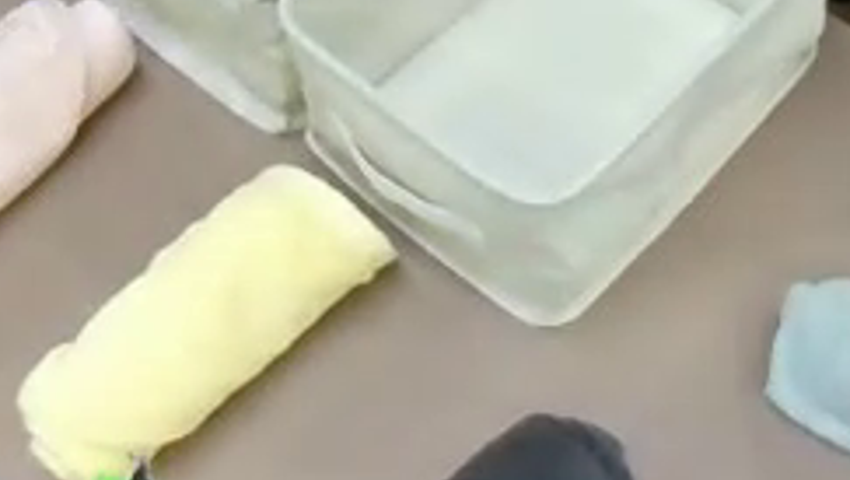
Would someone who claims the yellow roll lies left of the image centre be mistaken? no
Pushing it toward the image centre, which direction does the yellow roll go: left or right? right
